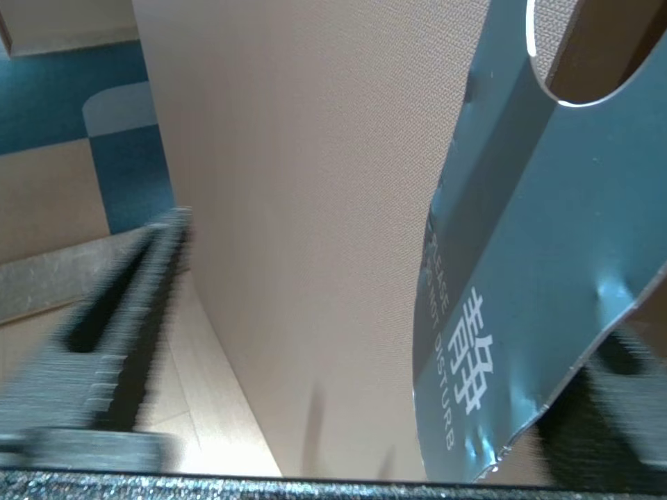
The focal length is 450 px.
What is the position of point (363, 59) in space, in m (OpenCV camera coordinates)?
(0.014, -0.097, 0.231)

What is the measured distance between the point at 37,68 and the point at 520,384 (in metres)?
2.834

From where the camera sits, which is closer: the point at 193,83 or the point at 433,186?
the point at 433,186

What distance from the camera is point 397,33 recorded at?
0.664 feet

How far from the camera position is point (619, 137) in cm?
6.6

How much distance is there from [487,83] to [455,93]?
7.3 cm

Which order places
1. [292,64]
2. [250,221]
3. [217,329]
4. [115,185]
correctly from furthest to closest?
[115,185] > [217,329] > [250,221] > [292,64]

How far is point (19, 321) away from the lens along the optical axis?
3.778ft

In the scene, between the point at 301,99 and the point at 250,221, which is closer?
the point at 301,99

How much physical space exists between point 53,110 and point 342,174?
2.170m

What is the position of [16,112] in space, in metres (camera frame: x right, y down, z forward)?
(-1.444, -0.626, 1.911)

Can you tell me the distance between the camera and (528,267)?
0.291 ft

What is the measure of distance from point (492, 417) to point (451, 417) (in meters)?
0.027

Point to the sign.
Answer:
(549,229)

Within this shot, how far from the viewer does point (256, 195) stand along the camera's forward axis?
0.471 m

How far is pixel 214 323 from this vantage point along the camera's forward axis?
113.2 cm

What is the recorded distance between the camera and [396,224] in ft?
0.829

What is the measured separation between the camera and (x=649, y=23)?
4.42 inches
